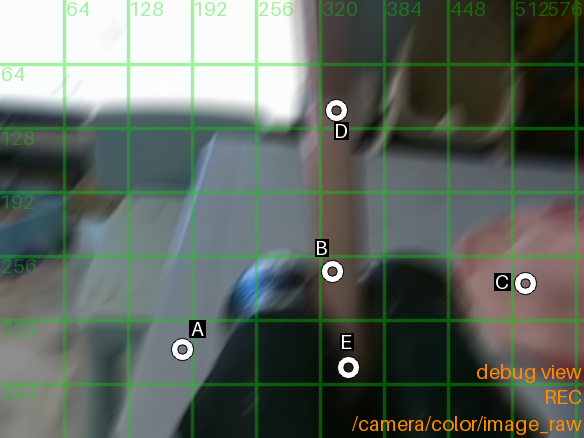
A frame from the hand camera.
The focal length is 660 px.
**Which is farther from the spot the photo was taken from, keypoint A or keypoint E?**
keypoint A

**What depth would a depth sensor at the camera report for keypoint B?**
around 8.5 cm

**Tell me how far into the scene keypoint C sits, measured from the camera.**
around 34.4 cm

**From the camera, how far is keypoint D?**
around 9.0 cm

